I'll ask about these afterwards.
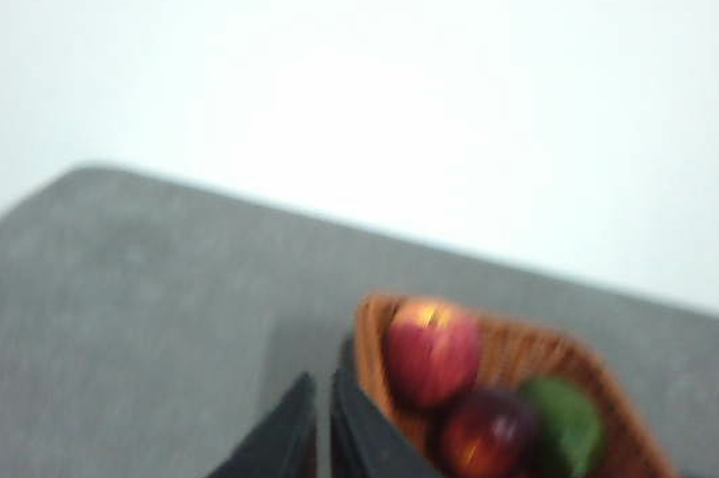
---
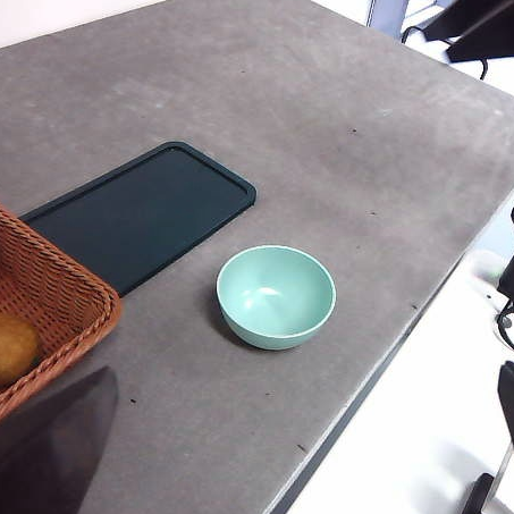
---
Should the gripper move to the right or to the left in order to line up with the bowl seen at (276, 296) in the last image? Left.
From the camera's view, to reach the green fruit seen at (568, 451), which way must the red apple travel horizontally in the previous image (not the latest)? Right.
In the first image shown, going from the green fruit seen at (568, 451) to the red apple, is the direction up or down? Up.
